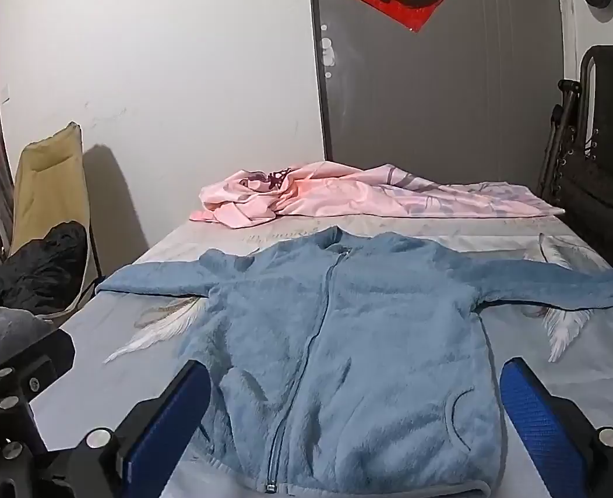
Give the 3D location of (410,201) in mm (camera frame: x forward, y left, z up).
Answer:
(830, -247, 114)

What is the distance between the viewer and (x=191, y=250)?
2.766 feet

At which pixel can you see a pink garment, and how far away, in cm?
(332,197), 89.3 cm

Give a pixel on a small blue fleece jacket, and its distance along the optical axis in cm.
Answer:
(349, 360), 40.8 cm

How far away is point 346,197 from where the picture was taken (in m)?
0.88

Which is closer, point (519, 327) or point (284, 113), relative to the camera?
point (519, 327)

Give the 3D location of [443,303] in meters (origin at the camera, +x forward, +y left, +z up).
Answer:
(0.467, -0.187, -0.075)

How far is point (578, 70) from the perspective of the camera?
28.95 inches

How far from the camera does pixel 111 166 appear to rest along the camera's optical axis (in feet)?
4.07

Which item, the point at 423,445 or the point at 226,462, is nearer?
the point at 423,445

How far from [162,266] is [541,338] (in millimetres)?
726

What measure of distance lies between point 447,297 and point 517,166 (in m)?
0.79

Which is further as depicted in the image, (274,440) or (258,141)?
(258,141)

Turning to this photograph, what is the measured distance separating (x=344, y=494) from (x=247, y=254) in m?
0.59

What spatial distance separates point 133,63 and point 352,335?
1183 mm

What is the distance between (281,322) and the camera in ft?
1.66

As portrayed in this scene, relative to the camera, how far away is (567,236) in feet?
2.03

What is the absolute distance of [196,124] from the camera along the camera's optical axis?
111.6 cm

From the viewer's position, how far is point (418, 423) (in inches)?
11.31
